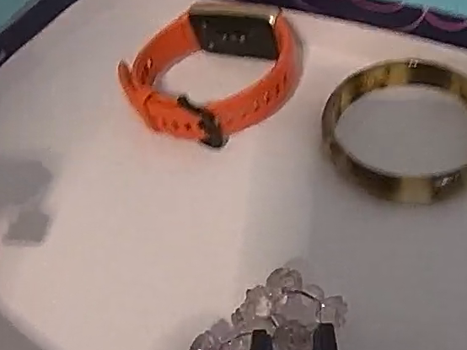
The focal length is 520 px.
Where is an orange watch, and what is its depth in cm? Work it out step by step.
Position in the image: (212, 28)
Endpoints: (147, 125), (284, 19)
Span in the image = sqrt((284 - 147)^2 + (125 - 19)^2) = 173 px
Real span: about 6.7 cm
Depth = focal length * real span / span in the image = 520 * 6.7 / 173 = 20.1 cm
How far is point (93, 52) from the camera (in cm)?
24.1
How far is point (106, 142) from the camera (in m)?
0.199
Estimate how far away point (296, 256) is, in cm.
15.5
